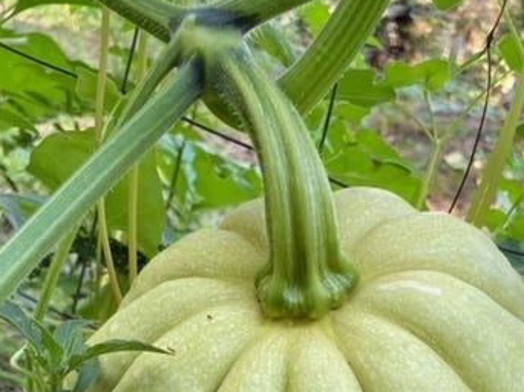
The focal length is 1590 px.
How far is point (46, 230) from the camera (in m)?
0.599
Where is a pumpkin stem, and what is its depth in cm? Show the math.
Location: (285, 179)
Edges: (230, 32), (325, 311)
Span in pixels = √((325 - 230)² + (311 - 32)²) = 295 px
Real span ≈ 12.1 cm
Depth = focal length · real span / span in pixels = 1590 · 12.1 / 295 = 65.2 cm
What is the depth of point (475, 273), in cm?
69.2
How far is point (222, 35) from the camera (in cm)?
66.0
